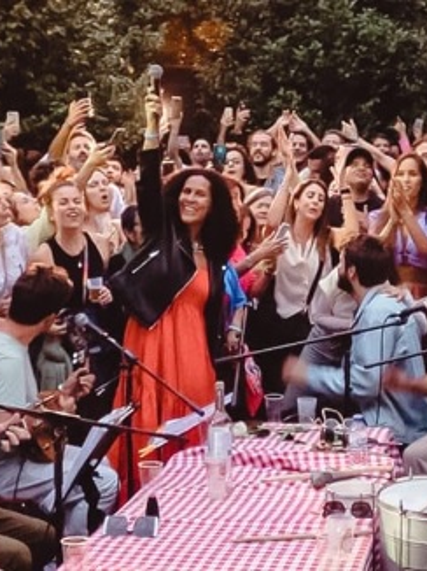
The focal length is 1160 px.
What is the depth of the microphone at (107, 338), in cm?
456.2
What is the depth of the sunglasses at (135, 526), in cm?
359.0
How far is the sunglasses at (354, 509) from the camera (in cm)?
371.9
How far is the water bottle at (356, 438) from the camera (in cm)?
461.7
